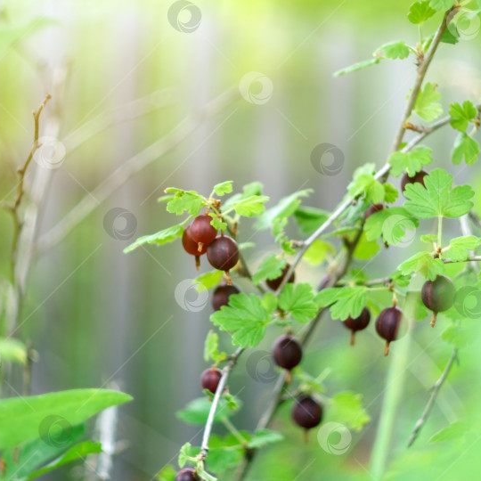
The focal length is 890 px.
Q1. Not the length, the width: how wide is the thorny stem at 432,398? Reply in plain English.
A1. roughly 0.2 cm

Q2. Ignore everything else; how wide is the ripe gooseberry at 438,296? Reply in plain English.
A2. Somewhere near 1.3 cm.

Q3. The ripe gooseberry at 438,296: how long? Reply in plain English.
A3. I make the ripe gooseberry at 438,296 about 2.0 cm.

